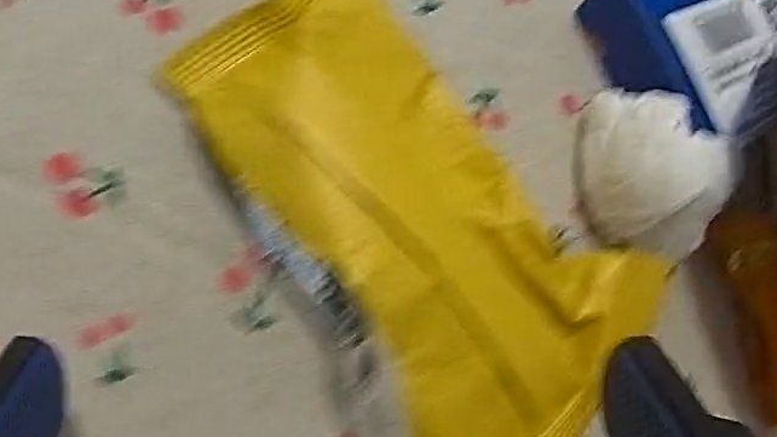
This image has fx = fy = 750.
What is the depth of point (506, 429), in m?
0.16
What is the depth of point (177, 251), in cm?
15.9
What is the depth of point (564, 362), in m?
0.16
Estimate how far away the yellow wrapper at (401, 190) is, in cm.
18.1
